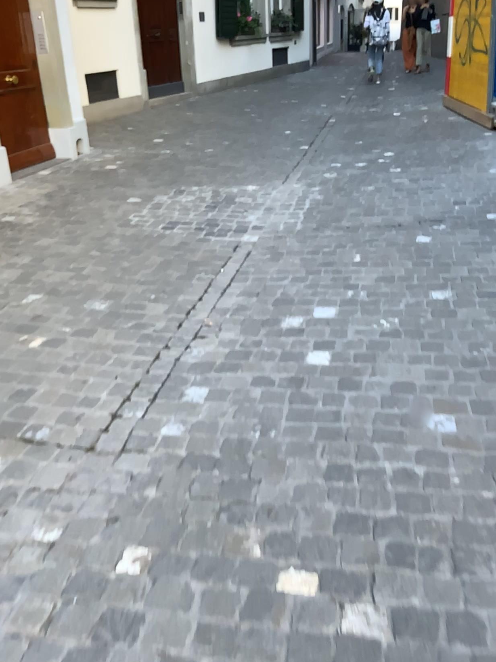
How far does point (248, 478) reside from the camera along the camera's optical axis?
1.99 metres

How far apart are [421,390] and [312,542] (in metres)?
0.84

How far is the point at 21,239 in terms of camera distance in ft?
14.1

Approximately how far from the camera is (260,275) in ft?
11.6

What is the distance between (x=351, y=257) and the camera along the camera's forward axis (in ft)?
12.0

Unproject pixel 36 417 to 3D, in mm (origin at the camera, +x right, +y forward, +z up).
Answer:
(-763, 2370, -313)

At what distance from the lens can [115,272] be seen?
367 centimetres

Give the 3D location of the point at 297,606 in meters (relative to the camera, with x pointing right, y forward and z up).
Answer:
(0.11, 1.55, -0.64)

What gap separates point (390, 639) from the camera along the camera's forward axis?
1444 millimetres

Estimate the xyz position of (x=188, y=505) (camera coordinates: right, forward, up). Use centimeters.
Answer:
(-17, 190, -50)

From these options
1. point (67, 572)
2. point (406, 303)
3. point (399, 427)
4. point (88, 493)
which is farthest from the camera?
point (406, 303)

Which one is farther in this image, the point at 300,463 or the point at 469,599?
the point at 300,463

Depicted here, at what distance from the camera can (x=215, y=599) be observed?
158cm

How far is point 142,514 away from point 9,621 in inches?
17.1

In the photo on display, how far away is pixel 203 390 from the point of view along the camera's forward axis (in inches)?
98.0

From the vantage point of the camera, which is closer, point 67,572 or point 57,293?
point 67,572

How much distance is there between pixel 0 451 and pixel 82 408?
1.08ft

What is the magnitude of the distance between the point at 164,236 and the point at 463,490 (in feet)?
9.33

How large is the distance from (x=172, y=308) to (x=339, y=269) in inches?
37.5

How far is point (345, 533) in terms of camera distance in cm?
175

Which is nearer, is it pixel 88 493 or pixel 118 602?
pixel 118 602

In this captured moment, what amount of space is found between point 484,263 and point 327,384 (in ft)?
4.80

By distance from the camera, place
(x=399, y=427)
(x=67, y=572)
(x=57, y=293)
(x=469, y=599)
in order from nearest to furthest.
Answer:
(x=469, y=599)
(x=67, y=572)
(x=399, y=427)
(x=57, y=293)
